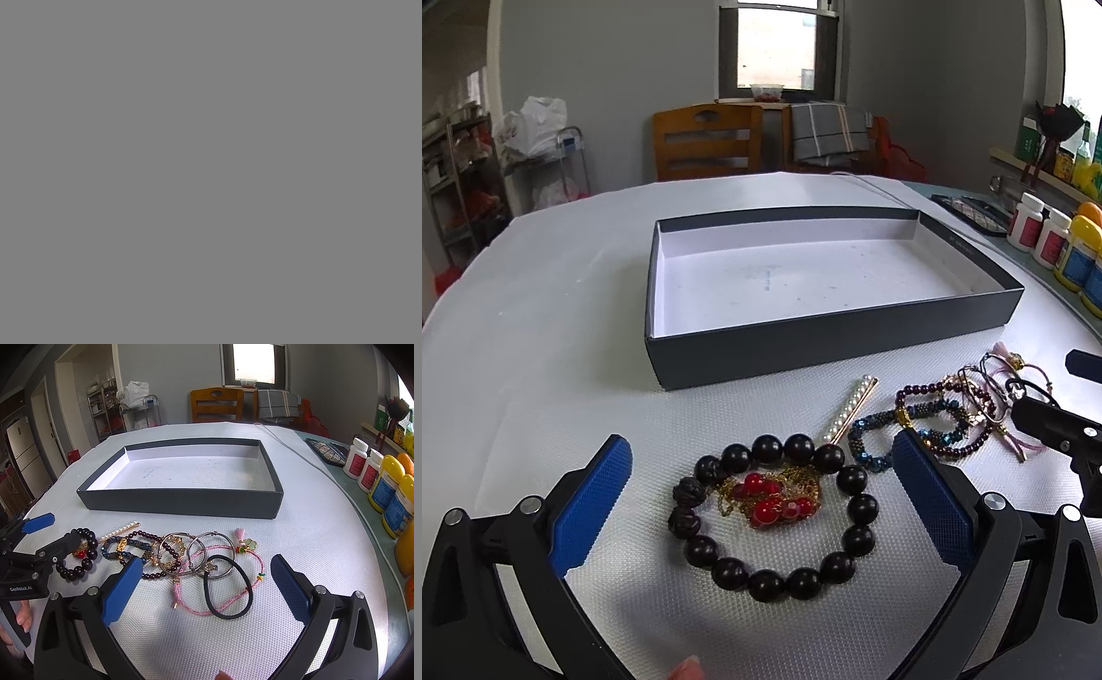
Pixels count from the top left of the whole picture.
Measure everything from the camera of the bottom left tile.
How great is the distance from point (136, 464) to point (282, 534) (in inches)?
12.11

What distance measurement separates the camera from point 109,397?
5.102ft

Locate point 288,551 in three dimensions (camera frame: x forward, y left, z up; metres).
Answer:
(0.148, -0.088, -0.040)

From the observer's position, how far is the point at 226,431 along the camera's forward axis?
43.9 cm

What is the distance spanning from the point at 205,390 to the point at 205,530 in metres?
1.219

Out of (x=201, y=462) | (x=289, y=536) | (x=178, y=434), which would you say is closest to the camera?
(x=289, y=536)

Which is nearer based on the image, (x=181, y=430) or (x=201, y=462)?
(x=201, y=462)

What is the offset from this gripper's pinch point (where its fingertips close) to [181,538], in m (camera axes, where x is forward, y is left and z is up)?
(0.035, 0.026, 0.011)

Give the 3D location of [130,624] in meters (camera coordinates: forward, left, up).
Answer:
(0.104, 0.066, -0.098)

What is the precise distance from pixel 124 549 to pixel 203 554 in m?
0.091

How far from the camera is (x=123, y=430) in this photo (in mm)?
1938

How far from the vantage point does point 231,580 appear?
0.438 ft

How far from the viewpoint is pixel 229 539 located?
0.158 meters

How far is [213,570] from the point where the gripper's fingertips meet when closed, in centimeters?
2.2

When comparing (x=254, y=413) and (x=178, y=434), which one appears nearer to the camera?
(x=178, y=434)

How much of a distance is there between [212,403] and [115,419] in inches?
66.16

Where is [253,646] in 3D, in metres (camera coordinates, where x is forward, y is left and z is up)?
(0.088, -0.038, -0.105)

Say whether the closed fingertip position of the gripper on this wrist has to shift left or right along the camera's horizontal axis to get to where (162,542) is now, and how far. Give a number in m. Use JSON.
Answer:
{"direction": "left", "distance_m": 0.042}

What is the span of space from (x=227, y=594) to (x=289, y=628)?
0.066 meters

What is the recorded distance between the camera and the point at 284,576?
0.277 ft

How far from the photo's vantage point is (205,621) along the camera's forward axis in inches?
4.24

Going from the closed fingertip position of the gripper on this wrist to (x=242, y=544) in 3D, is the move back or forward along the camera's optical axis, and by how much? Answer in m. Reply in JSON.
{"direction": "forward", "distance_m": 0.023}

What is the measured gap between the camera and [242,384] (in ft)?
2.917

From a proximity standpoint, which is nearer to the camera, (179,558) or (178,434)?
(179,558)

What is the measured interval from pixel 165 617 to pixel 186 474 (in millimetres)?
213

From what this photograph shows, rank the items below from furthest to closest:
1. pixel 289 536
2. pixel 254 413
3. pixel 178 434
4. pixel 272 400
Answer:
pixel 254 413 > pixel 272 400 > pixel 178 434 > pixel 289 536

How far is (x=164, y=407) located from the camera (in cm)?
109.0
